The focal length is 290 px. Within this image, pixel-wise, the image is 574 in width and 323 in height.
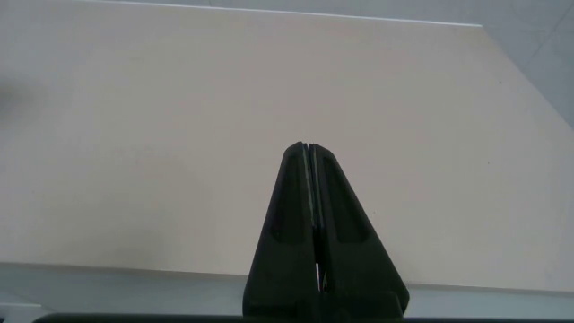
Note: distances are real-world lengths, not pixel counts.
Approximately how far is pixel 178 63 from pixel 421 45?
18.71 inches

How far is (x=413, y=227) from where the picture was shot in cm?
31.8

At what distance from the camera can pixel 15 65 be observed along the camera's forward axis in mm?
462

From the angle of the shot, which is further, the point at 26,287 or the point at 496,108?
the point at 496,108

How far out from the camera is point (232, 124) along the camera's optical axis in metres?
0.41

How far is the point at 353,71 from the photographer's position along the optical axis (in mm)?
514

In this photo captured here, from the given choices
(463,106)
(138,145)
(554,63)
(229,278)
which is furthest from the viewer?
(554,63)

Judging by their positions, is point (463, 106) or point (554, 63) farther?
point (554, 63)

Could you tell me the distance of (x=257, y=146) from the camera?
382 mm

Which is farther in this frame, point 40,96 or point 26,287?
point 40,96

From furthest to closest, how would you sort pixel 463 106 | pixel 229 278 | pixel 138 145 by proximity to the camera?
pixel 463 106
pixel 138 145
pixel 229 278

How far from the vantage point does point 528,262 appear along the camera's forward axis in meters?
0.30

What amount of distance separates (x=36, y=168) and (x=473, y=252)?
1.617 ft

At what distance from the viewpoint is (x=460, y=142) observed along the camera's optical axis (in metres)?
0.41

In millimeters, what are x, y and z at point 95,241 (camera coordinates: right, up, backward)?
(-187, -79, -287)

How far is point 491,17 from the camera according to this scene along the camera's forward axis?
65.2 cm

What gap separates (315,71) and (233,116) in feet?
0.59

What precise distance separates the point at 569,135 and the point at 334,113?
0.34m

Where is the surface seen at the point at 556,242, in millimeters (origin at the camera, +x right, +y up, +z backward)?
(292, -87, -314)

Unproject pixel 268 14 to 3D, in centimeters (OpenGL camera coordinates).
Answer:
(-3.7, 32.1, -63.8)

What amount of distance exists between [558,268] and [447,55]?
42.5cm

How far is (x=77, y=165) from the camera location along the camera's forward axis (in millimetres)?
343

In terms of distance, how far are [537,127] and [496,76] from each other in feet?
0.44
